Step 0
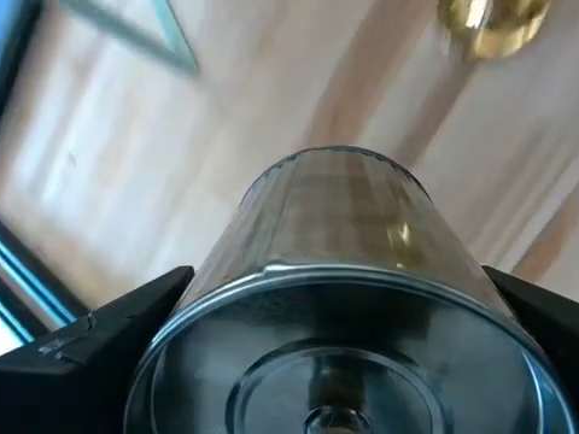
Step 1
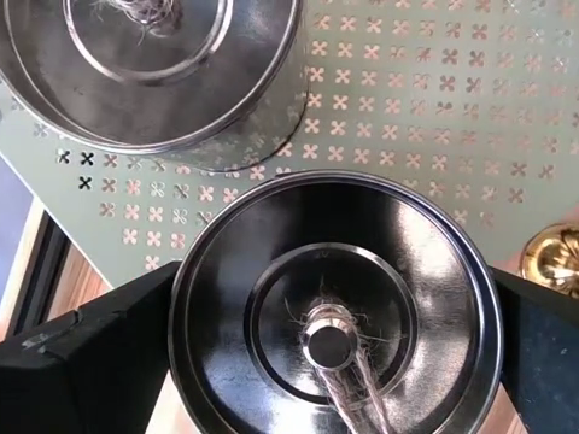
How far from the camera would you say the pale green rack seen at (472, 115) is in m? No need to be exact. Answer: About 0.17 m.
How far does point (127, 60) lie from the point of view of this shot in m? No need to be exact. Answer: About 0.10 m.
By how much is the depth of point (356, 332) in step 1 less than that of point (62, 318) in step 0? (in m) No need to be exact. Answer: 0.28 m.
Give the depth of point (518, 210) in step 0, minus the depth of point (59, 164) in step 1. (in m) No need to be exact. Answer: 0.07 m.
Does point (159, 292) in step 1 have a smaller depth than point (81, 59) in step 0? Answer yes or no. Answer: Yes.
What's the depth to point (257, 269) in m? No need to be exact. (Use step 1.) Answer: About 0.10 m.
